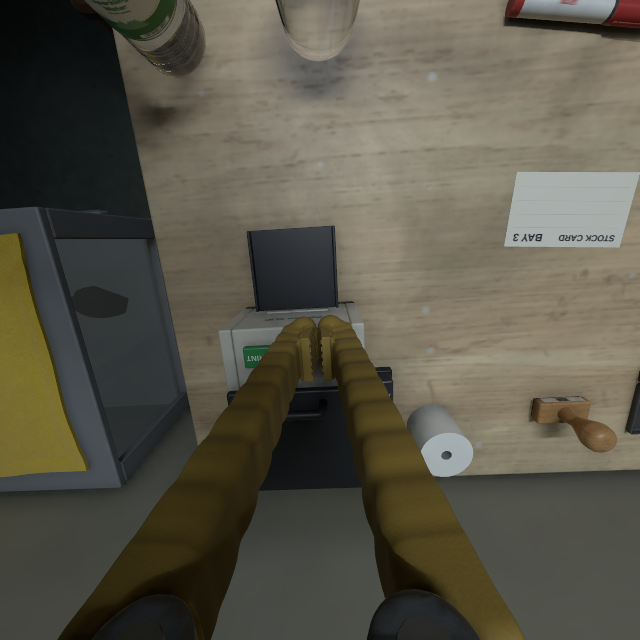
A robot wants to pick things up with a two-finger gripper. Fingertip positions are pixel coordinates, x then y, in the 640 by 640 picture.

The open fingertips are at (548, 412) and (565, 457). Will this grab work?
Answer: No

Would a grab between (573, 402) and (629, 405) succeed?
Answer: No

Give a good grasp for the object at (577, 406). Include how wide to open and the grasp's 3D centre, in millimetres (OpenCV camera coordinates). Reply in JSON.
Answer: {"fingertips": [[552, 426], [612, 427]], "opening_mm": 68, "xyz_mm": [300, 122, 333]}

